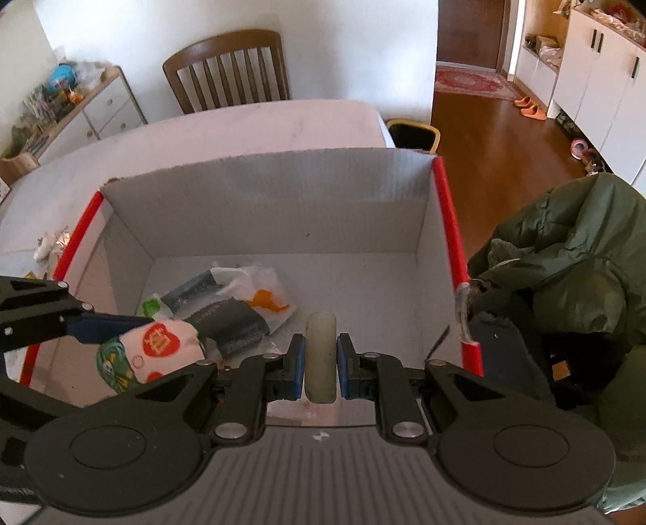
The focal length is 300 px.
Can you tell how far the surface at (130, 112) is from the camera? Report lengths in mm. ~1020 mm
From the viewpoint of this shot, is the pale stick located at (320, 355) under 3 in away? no
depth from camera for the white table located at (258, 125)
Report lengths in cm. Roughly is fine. ~41 cm
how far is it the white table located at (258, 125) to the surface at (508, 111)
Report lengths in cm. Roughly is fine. ~213 cm
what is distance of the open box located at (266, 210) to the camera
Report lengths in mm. ~232 mm
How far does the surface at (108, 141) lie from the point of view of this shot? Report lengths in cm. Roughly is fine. ~50 cm
